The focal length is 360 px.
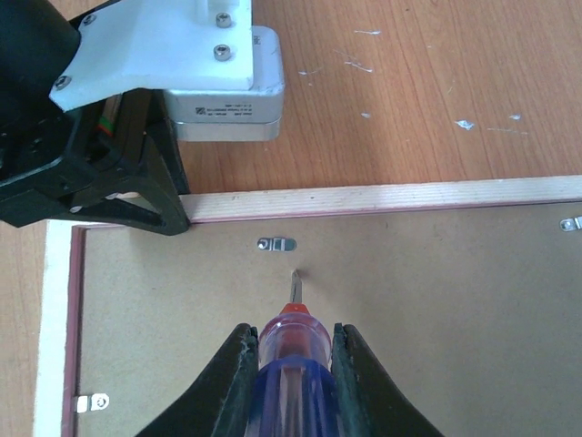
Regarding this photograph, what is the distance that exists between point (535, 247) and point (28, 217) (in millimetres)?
274

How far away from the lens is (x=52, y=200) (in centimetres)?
12.3

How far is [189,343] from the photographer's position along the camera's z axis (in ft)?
0.694

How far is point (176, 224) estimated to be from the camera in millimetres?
203

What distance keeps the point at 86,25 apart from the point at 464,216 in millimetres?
226

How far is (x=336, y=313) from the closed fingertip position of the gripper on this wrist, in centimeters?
12.6

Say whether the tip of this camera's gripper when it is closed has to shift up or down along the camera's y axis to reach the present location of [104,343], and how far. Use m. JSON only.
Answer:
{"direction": "down", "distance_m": 0.043}

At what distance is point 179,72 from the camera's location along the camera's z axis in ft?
0.360

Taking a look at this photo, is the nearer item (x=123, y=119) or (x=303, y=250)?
(x=123, y=119)

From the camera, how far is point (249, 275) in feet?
0.718

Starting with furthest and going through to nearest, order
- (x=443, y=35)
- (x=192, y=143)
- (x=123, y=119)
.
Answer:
(x=443, y=35), (x=192, y=143), (x=123, y=119)

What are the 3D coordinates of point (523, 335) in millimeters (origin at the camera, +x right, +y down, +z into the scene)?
(143, 73, 217)

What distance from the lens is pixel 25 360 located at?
0.687 feet

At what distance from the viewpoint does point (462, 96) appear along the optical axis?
0.254m

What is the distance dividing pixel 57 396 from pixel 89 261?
0.076 metres

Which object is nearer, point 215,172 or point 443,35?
point 215,172

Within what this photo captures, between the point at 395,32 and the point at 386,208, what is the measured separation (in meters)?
0.137

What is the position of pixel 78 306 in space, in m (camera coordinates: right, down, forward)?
(-0.129, 0.054, 0.214)

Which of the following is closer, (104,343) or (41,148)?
(41,148)

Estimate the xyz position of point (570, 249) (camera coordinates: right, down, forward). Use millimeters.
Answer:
(182, 22, 229)

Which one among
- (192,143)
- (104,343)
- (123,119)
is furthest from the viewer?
(192,143)

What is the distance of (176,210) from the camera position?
0.187 meters

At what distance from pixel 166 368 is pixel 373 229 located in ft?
0.494

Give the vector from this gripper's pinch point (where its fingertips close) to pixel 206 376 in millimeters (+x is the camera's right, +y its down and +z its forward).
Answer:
(-17, -3, -31)

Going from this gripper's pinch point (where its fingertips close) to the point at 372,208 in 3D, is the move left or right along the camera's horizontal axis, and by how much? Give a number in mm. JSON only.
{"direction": "right", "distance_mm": 51}

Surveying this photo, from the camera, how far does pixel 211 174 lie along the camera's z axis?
23.6cm

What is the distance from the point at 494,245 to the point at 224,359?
0.212m
